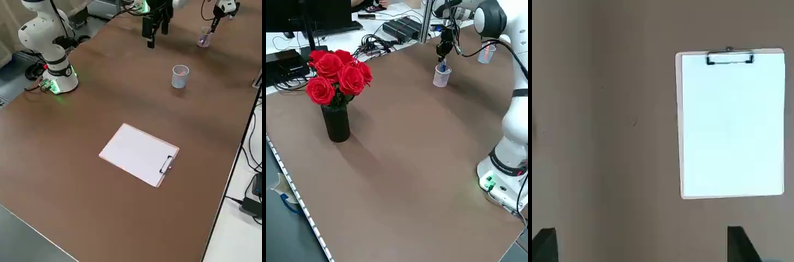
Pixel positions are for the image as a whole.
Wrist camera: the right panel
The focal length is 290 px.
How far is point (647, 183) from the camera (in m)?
0.62
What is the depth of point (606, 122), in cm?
60.6
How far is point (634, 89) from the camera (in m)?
0.60
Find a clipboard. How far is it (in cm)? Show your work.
Pixel: (732, 125)
Opposite edges: (729, 51), (735, 196)
Size in the image = √((735 − 729)² + (196 − 51)²) = 145 px
Actual size ≈ 30.5 cm
Distance = focal length × actual size / size in the image = 290 × 30.5 / 145 = 61.0 cm
